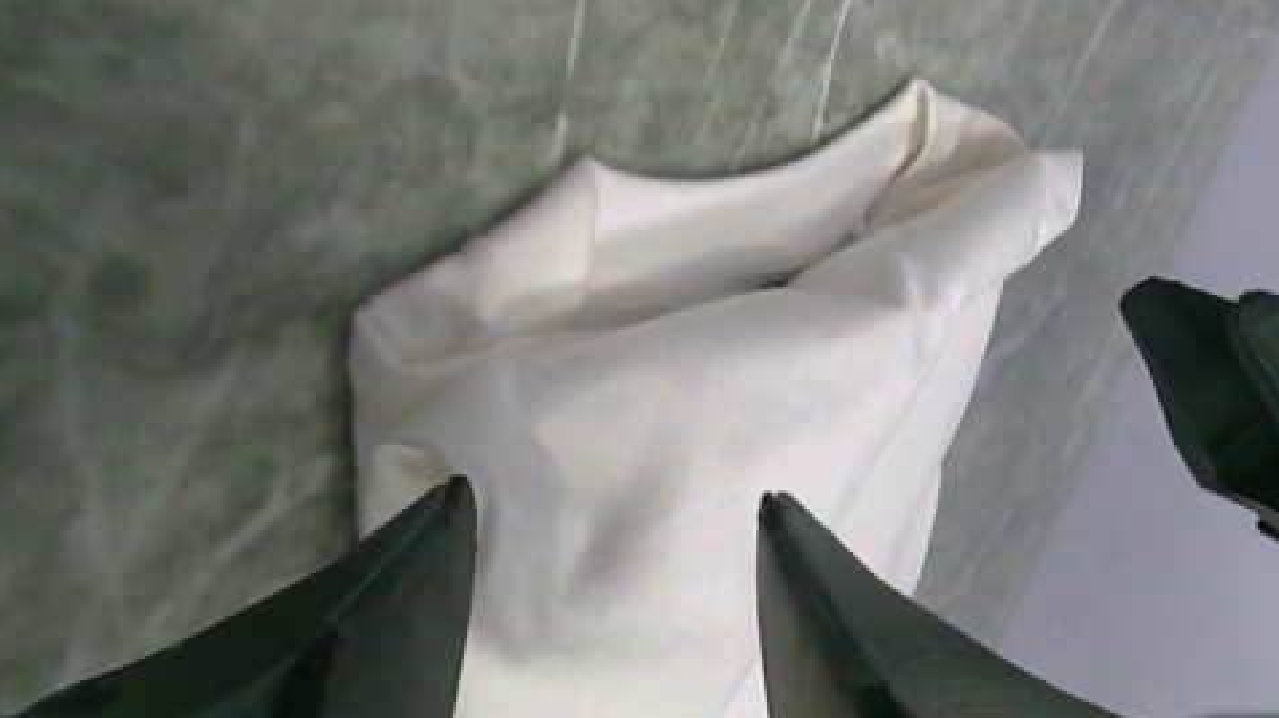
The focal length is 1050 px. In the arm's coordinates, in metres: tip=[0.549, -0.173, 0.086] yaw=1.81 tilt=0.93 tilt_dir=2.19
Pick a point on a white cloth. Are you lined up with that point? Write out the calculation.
White cloth: at (650, 354)
Where the gripper would land, going straight down: (394, 390)
Error right in the image ≈ 0.044 m
Error up in the image ≈ -0.006 m (measured in the arm's xy plane; from this camera angle, the point appears above the landing spot)
Image right, in the arm's axes = (cos(yaw), sin(yaw)) = (cos(1.81), sin(1.81)) = (-0.237, 0.972)
Image up, in the arm's axes = (-sin(yaw), cos(yaw)) = (-0.972, -0.237)
Move = error right × image right + error up × image up = 0.044 × (-0.237, 0.972) + (-0.006) × (-0.972, -0.237) = (-0.005, 0.044) m
Goal = tip + move = (0.549, -0.173) + (-0.005, 0.044) = (0.544, -0.129) m
Length of the move = √((-0.005)² + 0.044²) = 0.044 m
Lined up (within 0.02 m)? 0.044 ≥ 0.02, so no
